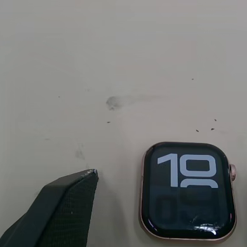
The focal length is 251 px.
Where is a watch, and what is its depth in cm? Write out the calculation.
Position in the image: (188, 190)
Opposite edges: (186, 239), (190, 143)
Apparent size = √((190 - 186)² + (239 - 143)²) = 96 px
True size ≈ 3.9 cm
Depth = focal length × true size / apparent size = 251 × 3.9 / 96 = 10.2 cm
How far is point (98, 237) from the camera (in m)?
0.093
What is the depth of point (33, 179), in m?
0.105
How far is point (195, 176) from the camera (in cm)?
9.9
